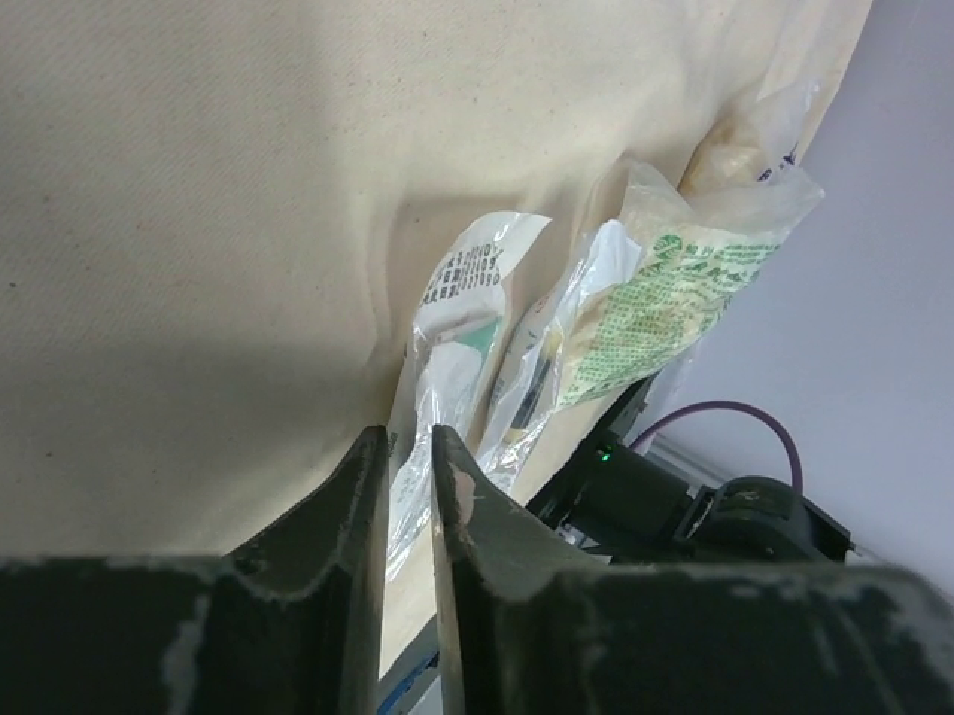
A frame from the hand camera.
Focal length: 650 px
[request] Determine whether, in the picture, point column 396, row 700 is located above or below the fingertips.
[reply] In the picture, point column 396, row 700 is below the fingertips.
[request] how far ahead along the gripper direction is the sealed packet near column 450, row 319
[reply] Around 1.8cm to go.
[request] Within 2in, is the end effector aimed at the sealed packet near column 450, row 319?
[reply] yes
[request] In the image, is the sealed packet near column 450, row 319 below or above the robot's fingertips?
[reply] The sealed packet near column 450, row 319 appears above the robot's fingertips in the image.
